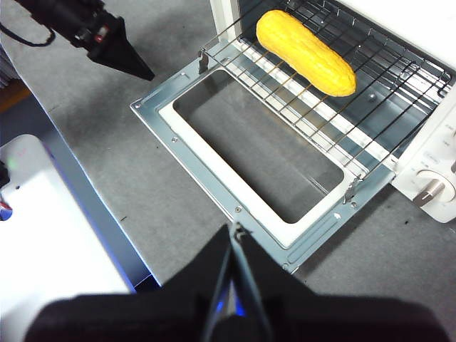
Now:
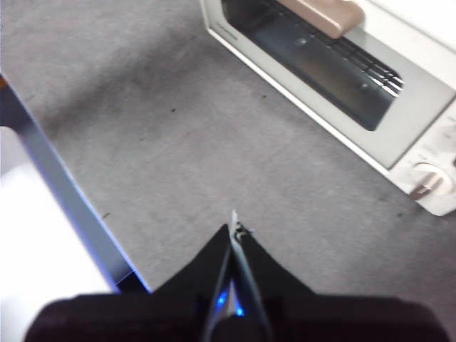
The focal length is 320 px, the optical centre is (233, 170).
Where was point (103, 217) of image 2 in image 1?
[121, 220]
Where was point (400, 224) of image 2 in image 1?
[407, 231]
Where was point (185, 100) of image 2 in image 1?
[199, 111]
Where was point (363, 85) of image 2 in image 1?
[370, 95]
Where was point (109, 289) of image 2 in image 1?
[126, 289]
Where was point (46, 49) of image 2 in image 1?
[69, 62]
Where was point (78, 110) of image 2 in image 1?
[98, 120]
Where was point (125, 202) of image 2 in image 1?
[142, 207]
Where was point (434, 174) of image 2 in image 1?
[436, 180]
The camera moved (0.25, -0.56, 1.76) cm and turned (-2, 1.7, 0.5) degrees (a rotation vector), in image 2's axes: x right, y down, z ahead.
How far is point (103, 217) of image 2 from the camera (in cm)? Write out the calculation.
Match in image 1: (121, 220)
Lens distortion: small
Without the rotation = (121, 220) rotated by (2, -1.7, -0.5) degrees = (111, 210)
Parallax in x = 111 - 103 = 8 px, too small to triangulate
Depth ≈ 38.2 cm
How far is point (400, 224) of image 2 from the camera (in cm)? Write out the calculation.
Match in image 1: (407, 231)
Lens distortion: small
Without the rotation = (407, 231) rotated by (2, -1.7, -0.5) degrees = (394, 217)
Parallax in y = 217 - 224 = -7 px, too small to triangulate
Depth ≈ 34.7 cm
